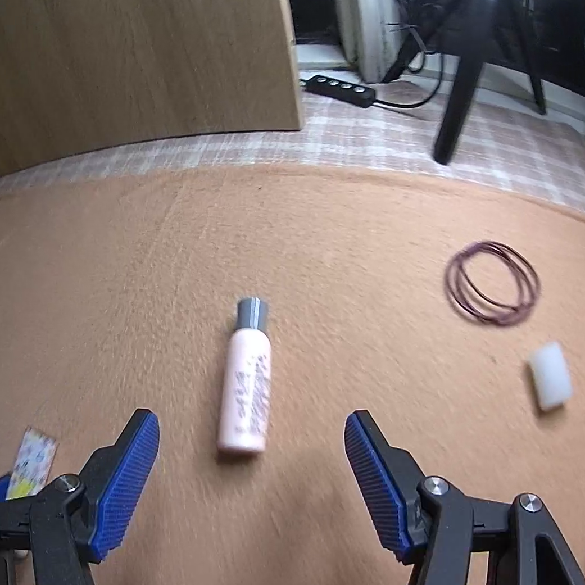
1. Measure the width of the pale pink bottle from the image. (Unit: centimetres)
Edge to edge, the pale pink bottle spans 2.1 cm.
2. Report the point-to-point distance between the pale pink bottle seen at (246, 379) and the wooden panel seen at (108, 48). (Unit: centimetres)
Straight-line distance, the pale pink bottle to the wooden panel: 30.0 cm.
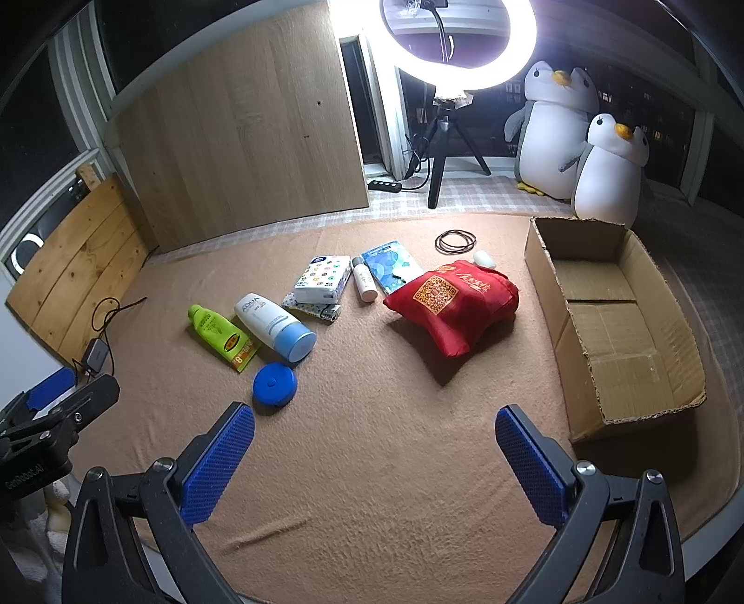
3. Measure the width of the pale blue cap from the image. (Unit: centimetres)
Edge to edge, the pale blue cap spans 3.8 cm.
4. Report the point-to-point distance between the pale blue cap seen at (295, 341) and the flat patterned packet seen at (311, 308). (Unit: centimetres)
Straight-line distance, the pale blue cap to the flat patterned packet seen at (311, 308): 6.3 cm.
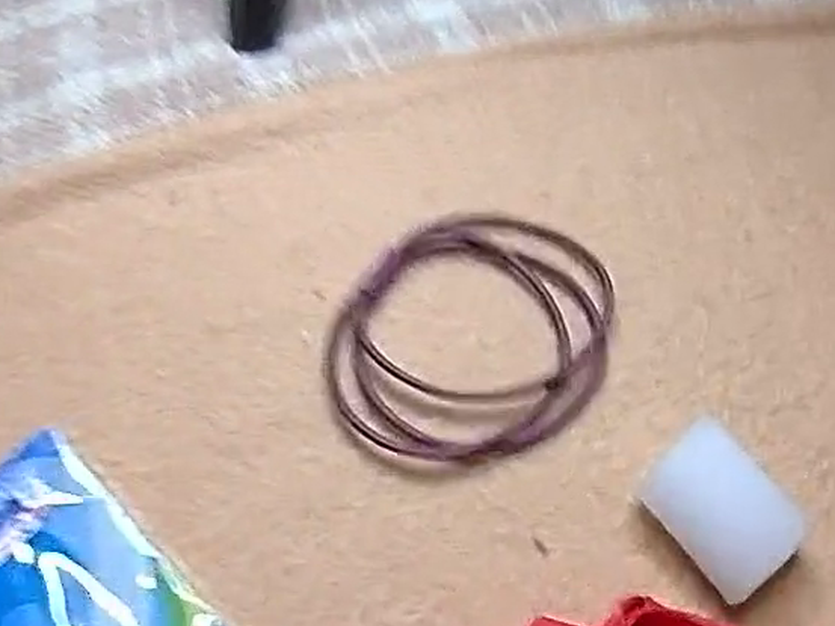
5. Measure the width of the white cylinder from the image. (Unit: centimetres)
Edge to edge, the white cylinder spans 2.1 cm.
